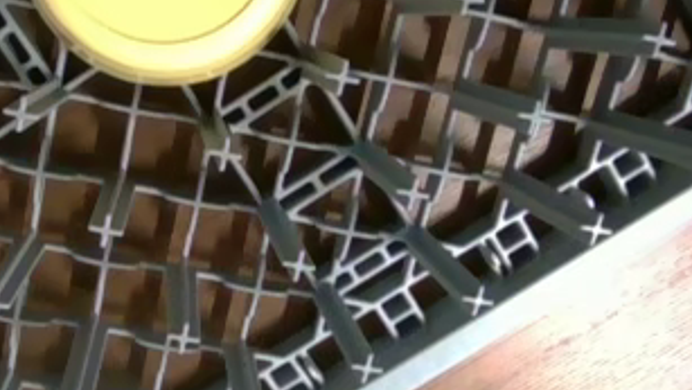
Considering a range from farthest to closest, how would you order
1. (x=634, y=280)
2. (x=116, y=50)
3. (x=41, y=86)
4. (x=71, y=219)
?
1. (x=634, y=280)
2. (x=71, y=219)
3. (x=41, y=86)
4. (x=116, y=50)

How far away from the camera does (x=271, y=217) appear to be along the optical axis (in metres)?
0.347

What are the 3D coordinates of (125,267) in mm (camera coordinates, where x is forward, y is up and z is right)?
(349, -36, -108)

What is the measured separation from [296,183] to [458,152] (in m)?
0.086

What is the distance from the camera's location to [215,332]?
0.381 metres

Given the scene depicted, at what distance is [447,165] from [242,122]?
0.341 feet

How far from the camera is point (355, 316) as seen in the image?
38.4 centimetres

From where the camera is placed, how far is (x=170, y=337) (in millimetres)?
334

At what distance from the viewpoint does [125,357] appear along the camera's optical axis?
0.375 metres

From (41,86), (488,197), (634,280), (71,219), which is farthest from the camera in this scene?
(634,280)

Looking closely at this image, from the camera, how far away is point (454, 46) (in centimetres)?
36.8

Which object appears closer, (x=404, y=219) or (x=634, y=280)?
(x=404, y=219)

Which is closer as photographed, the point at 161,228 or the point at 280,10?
the point at 280,10

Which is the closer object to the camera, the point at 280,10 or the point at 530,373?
the point at 280,10

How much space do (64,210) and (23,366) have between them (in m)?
0.088

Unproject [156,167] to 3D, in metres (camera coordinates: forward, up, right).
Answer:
(0.354, 0.013, -0.094)

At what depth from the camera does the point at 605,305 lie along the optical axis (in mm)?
432

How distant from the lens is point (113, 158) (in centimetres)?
34.7

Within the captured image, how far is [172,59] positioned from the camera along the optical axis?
25.6cm

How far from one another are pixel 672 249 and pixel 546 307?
8.6 centimetres

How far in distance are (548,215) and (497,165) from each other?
51 millimetres

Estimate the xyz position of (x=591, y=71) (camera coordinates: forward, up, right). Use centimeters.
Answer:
(39.0, 6.2, 11.9)

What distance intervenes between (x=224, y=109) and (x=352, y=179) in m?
0.072
